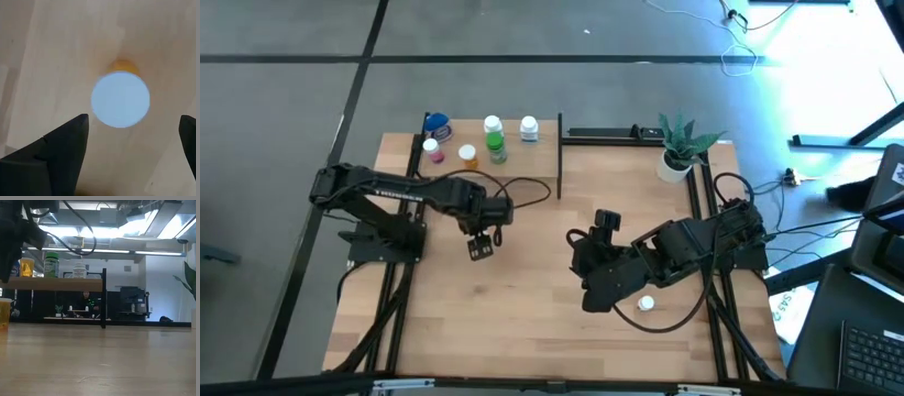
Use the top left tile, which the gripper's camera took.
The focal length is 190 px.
The camera sees the white cap @ (120,98) at a depth of 6 inches.
